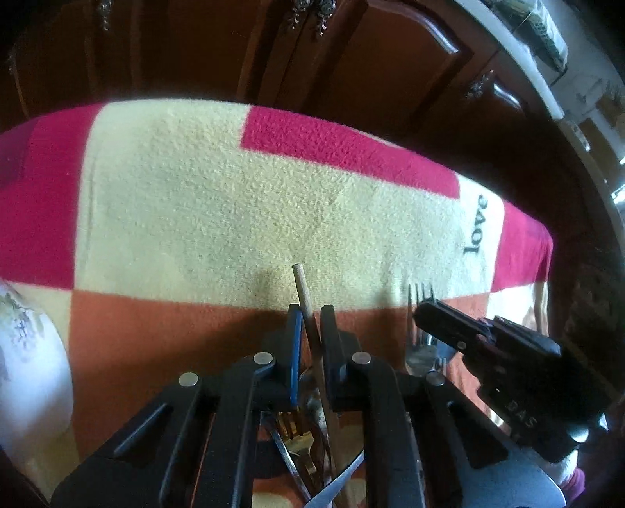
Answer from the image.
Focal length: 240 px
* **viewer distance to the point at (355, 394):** 2.7 in
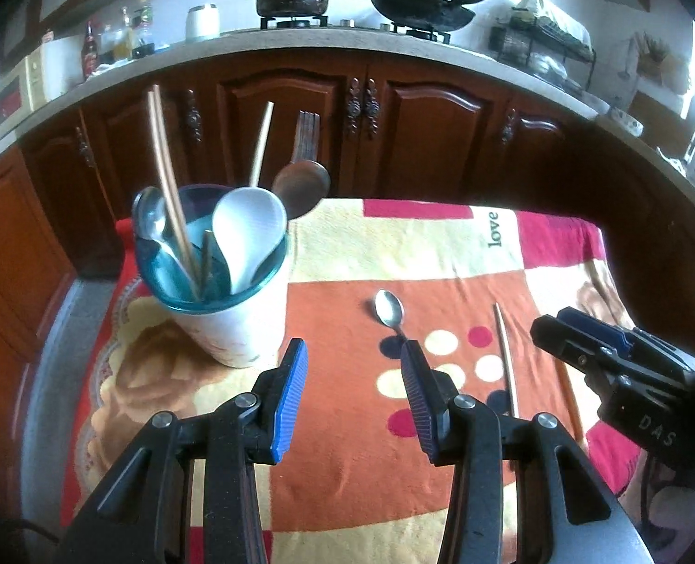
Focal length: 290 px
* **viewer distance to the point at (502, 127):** 25.2 in
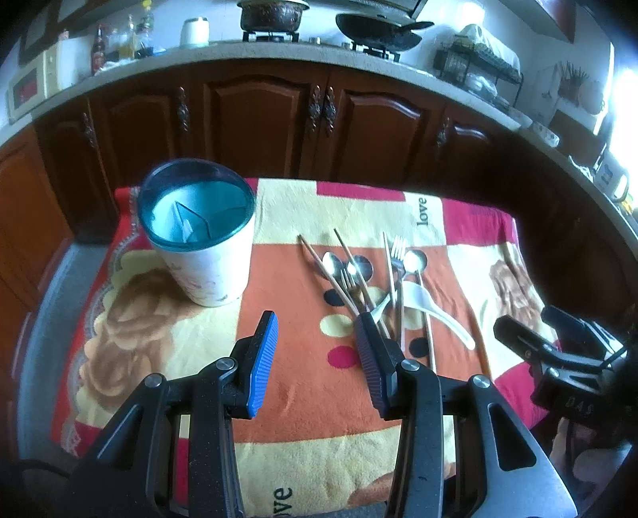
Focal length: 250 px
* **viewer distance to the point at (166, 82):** 18.6 in
